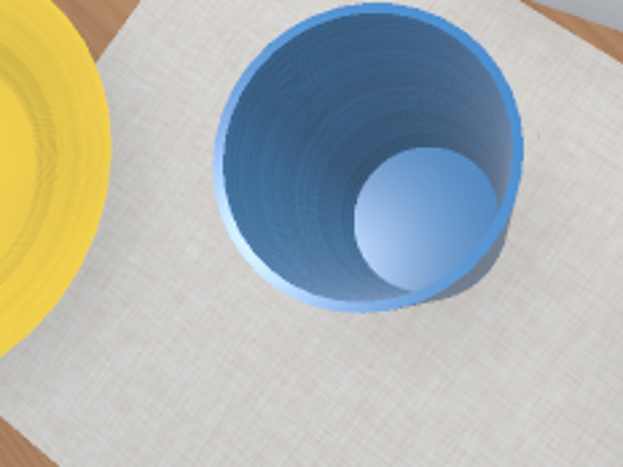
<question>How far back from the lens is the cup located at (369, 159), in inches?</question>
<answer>Somewhere near 14in.</answer>
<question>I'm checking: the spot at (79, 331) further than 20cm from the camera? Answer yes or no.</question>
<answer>Yes.</answer>
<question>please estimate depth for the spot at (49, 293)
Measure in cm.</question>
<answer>Its depth is about 39cm.</answer>
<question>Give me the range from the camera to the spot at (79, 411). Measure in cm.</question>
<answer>The spot at (79, 411) sits about 39cm away.</answer>
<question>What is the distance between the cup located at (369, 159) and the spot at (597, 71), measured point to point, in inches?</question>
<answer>Close to 4in.</answer>
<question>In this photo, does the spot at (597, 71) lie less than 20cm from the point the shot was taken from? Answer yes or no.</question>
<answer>No.</answer>
